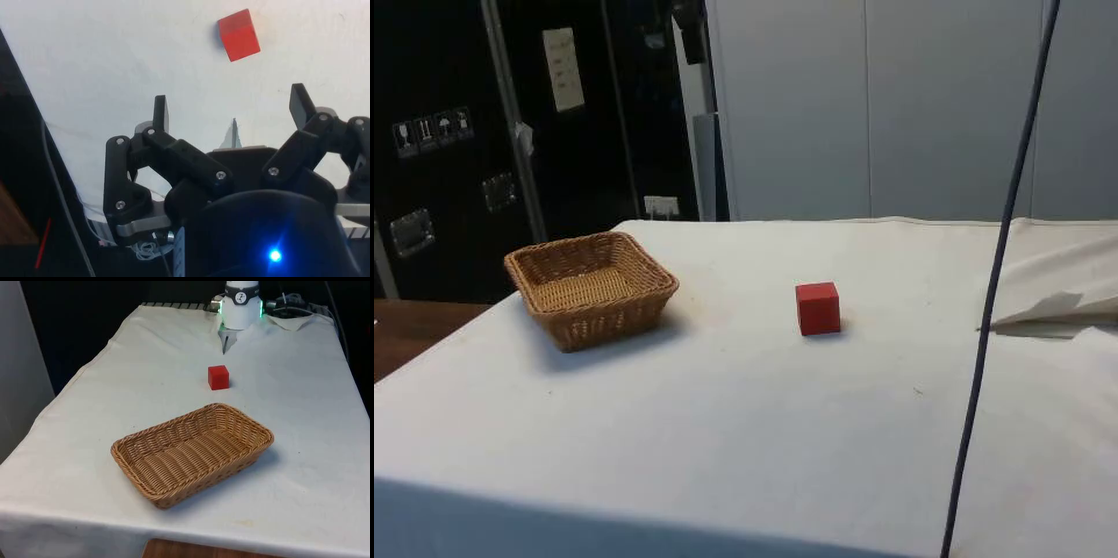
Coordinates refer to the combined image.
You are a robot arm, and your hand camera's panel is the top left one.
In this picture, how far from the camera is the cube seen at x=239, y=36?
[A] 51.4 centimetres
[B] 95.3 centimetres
[A]
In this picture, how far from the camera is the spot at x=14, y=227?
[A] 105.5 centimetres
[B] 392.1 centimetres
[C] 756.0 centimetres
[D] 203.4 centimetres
[A]
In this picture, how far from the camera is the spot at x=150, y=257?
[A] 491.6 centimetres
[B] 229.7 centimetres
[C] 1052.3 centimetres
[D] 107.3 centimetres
[D]
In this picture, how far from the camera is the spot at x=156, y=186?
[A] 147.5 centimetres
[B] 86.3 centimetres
[B]
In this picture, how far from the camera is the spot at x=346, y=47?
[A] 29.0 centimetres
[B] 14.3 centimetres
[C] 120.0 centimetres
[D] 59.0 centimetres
[D]
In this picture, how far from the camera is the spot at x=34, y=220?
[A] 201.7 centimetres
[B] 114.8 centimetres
[B]
